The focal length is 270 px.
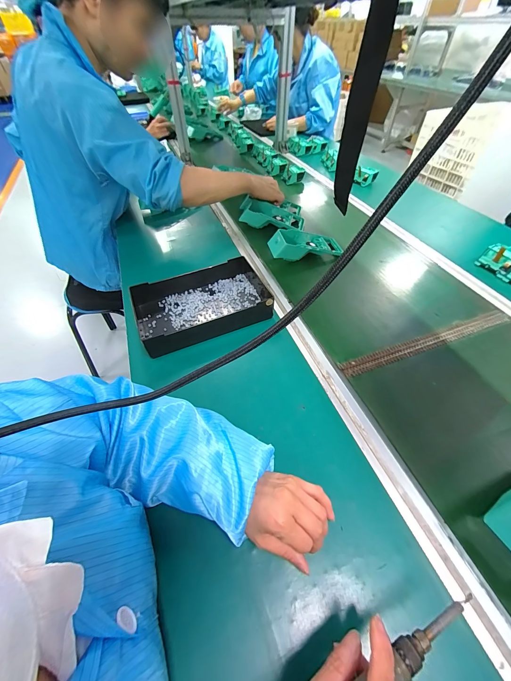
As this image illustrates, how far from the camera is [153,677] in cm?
20.7

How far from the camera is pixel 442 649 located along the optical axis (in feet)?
0.87

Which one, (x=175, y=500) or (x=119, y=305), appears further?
(x=119, y=305)

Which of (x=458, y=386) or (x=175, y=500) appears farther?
(x=458, y=386)

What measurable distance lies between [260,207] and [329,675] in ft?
3.02

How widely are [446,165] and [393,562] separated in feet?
6.59

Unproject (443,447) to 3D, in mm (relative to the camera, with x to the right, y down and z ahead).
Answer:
(275, 157, 398)

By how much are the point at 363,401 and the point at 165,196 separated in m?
0.64

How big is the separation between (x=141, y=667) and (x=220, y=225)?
2.804ft

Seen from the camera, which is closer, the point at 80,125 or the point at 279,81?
the point at 80,125

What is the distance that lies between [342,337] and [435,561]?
43.1 centimetres

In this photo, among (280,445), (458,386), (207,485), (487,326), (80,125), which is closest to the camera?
(207,485)

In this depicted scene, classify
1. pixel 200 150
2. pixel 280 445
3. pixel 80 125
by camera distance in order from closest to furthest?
pixel 280 445 < pixel 80 125 < pixel 200 150

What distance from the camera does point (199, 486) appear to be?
0.999 ft

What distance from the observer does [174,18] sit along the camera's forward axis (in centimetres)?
88.7

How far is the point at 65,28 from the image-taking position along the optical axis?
614mm

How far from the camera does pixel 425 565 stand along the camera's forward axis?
0.31m

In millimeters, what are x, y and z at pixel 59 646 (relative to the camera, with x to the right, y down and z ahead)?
(-118, 185, 164)

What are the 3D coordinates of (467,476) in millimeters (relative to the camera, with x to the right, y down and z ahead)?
(290, 187, 373)

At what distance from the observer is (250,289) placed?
2.011 ft

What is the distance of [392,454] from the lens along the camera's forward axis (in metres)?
0.40

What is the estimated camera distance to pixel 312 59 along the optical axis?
1346mm

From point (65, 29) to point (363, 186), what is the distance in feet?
3.11
